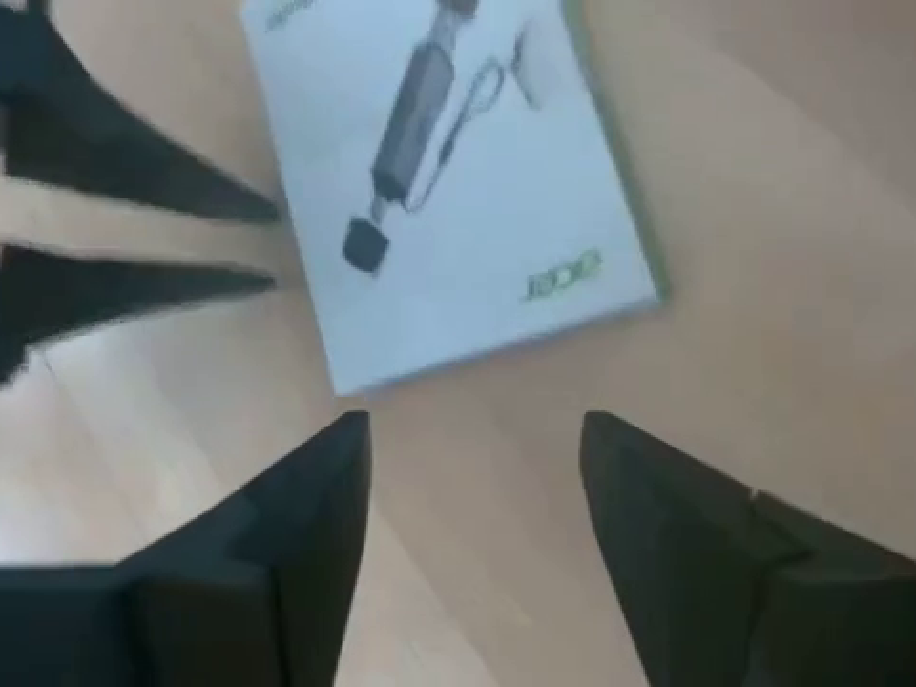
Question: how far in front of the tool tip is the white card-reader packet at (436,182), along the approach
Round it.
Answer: Approx. 6 centimeters.

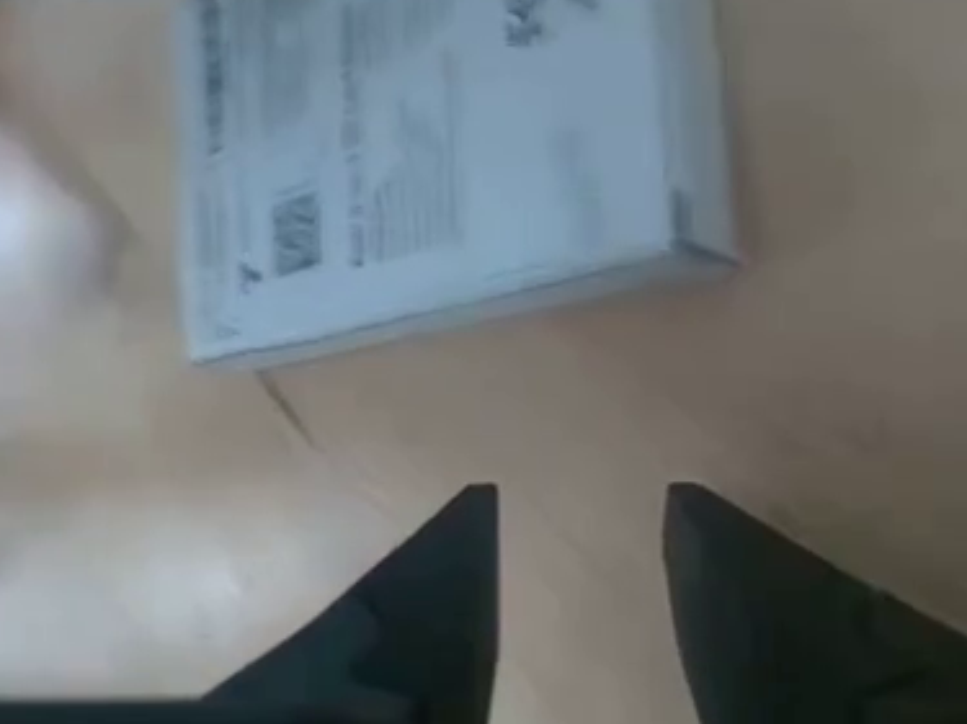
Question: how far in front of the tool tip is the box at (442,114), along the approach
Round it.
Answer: Approx. 5 centimeters.

